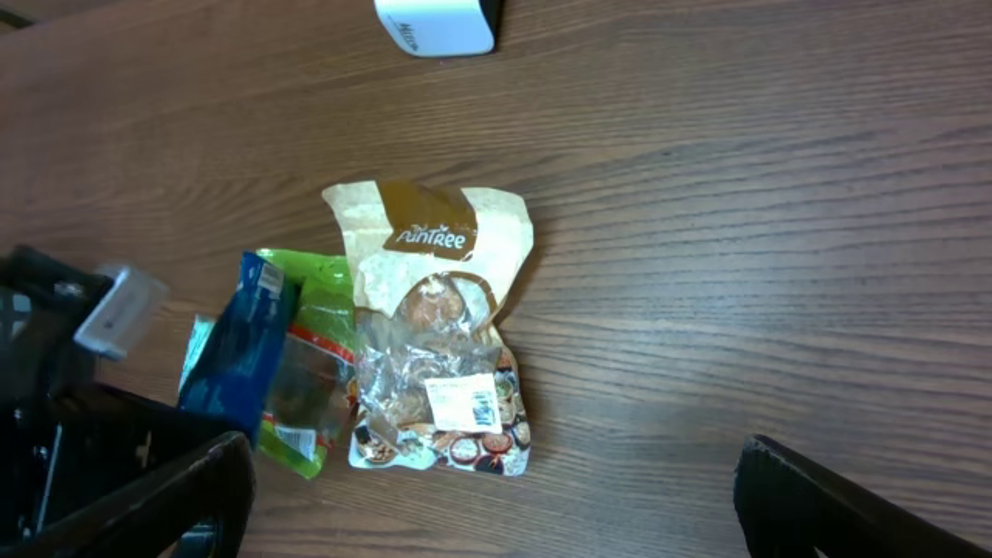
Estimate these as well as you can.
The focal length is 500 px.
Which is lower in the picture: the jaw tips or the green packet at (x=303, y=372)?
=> the jaw tips
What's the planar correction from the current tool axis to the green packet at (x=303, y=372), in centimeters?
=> 14.6 cm left; 15.6 cm down
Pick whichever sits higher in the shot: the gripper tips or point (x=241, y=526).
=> the gripper tips
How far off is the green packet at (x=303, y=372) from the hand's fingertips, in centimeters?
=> 32.6 cm
